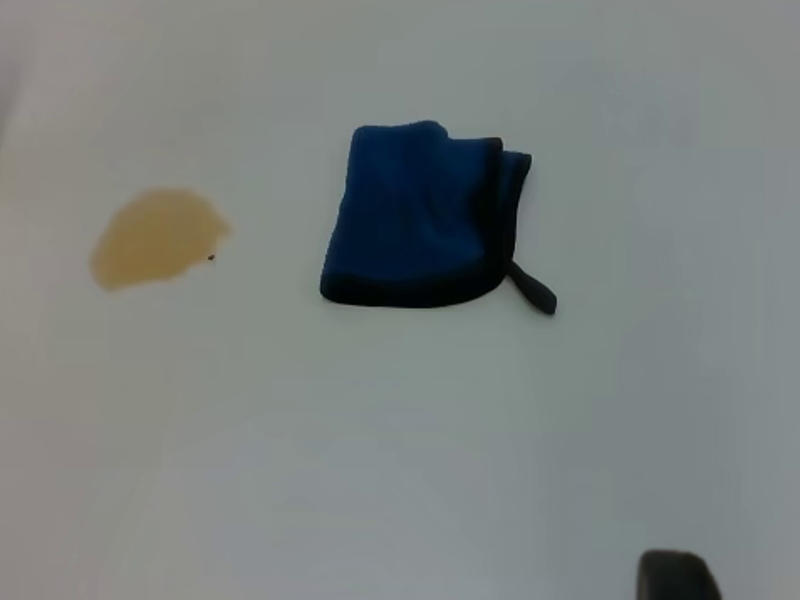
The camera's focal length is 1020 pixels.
1. Seen from the camera, which direction should I sweep my arm to get from the rag over to the stain: left or right?
left
2. For someone facing the lens head-on, which arm, left or right, could reach the stain without crossing their body?
right
